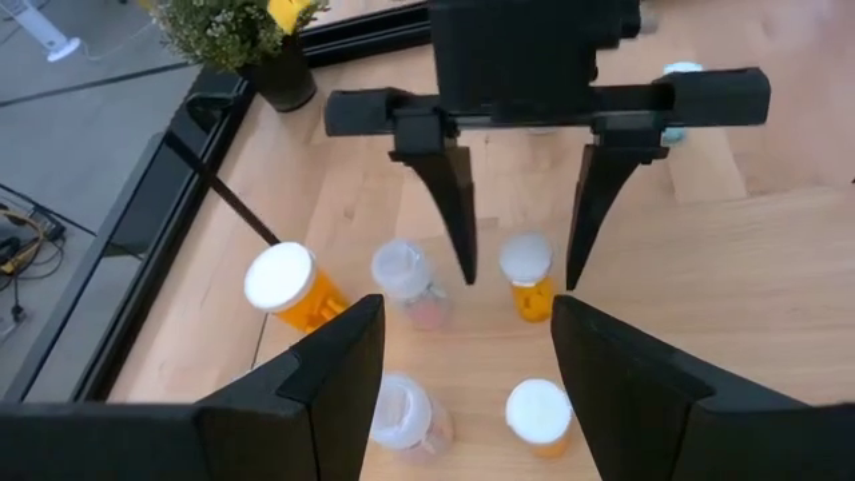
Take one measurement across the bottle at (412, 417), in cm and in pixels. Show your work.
Real size ≈ 2.9 cm
Endpoints: (394, 449), (427, 393)
Size in the image = sqrt((427 - 394)^2 + (449 - 393)^2) = 65 px
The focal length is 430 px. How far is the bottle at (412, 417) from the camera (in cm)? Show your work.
Distance = focal length * real size / size in the image = 430 * 2.9 / 65 = 19.2 cm
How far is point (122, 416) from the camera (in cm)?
3.5
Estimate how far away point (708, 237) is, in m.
0.263
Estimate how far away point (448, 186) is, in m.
0.205
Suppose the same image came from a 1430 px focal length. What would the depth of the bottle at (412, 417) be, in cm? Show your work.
Distance = focal length * real size / size in the image = 1430 * 2.9 / 65 = 63.8 cm
